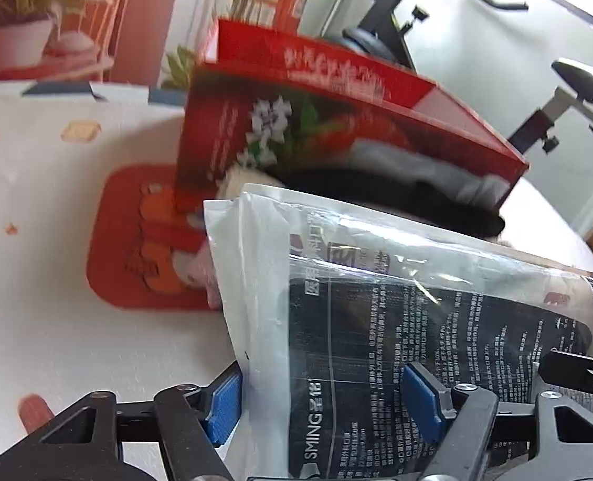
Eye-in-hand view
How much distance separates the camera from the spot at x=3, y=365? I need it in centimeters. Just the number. 16.9
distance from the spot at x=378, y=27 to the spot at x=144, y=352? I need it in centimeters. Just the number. 118.6
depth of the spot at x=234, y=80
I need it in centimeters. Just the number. 24.9
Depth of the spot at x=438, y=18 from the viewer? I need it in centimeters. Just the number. 119.7
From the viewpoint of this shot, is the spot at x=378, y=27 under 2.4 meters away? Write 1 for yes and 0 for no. 1
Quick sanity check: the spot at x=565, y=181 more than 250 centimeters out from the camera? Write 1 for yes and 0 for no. 0
